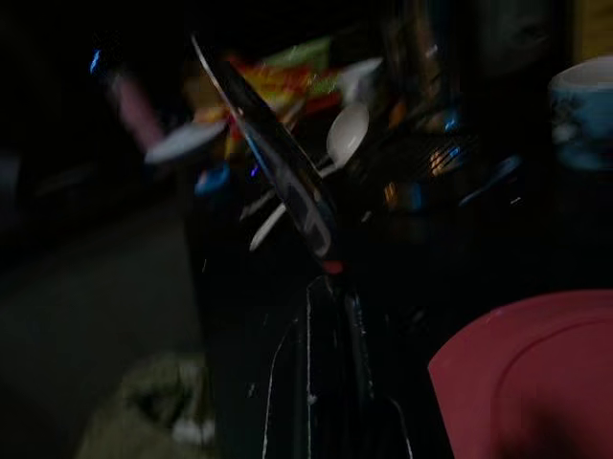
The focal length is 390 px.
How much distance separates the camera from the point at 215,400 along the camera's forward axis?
293mm

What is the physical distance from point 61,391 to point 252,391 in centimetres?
85.7

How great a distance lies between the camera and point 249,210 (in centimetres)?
54.3

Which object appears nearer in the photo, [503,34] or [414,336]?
[414,336]

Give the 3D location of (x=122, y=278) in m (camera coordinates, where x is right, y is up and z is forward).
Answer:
(-0.423, -0.125, 0.874)

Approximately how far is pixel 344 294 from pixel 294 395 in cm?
2.9

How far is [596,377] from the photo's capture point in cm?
20.2

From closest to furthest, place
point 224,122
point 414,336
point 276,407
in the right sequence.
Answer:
point 276,407, point 414,336, point 224,122

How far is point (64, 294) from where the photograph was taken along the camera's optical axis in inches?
33.88

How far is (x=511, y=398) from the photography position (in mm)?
209

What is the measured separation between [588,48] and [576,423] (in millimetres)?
361

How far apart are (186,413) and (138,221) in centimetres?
45.0

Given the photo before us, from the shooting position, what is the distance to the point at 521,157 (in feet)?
1.364

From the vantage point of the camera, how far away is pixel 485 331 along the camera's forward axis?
0.254m

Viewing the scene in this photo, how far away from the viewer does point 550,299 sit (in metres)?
0.256

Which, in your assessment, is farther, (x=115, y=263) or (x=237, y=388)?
(x=115, y=263)

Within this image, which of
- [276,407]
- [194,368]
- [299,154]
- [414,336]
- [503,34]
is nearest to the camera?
[276,407]

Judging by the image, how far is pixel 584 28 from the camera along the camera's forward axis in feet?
1.236

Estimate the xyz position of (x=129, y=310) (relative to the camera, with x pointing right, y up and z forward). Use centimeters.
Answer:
(-41.4, -20.1, 89.2)

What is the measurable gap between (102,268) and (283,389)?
0.919 m

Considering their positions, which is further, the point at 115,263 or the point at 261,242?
the point at 115,263

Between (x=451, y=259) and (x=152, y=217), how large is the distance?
0.709m

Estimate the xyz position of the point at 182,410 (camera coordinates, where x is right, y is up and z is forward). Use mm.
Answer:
(-288, -430, 881)
